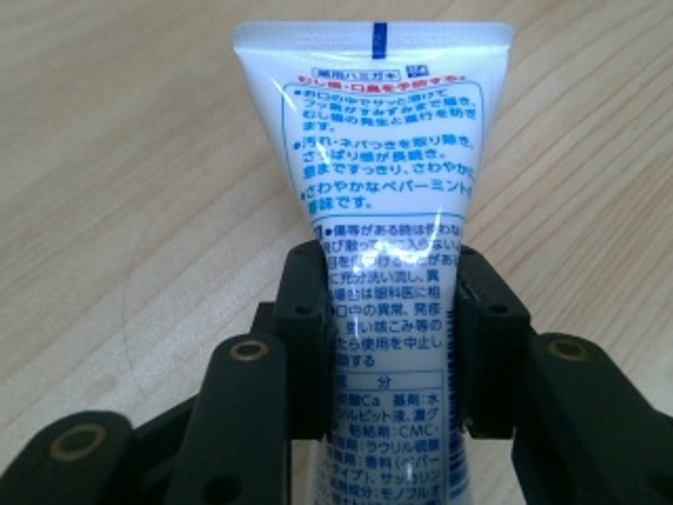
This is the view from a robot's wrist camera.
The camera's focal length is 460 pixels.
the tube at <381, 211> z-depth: 8.3 cm
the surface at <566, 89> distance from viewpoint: 15.1 cm
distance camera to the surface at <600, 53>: 15.4 cm
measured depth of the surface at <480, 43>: 9.3 cm
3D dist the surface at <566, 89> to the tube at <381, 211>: 10.7 cm
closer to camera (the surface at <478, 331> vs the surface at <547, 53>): The surface at <478, 331>
